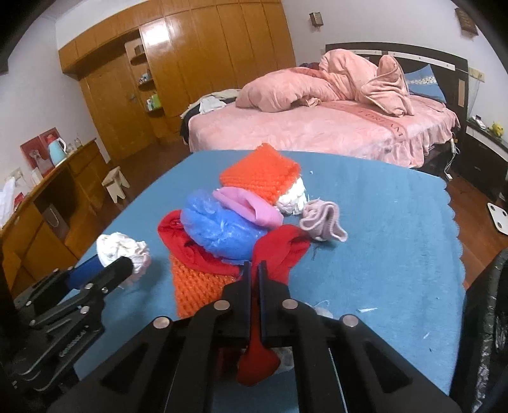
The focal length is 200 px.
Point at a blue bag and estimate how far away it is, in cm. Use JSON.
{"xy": [217, 228], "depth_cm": 16.2}
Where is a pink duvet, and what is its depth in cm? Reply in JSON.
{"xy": [348, 128], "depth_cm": 58.0}
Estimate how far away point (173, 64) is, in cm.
195.1
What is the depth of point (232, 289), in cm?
9.5
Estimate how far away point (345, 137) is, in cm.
53.2
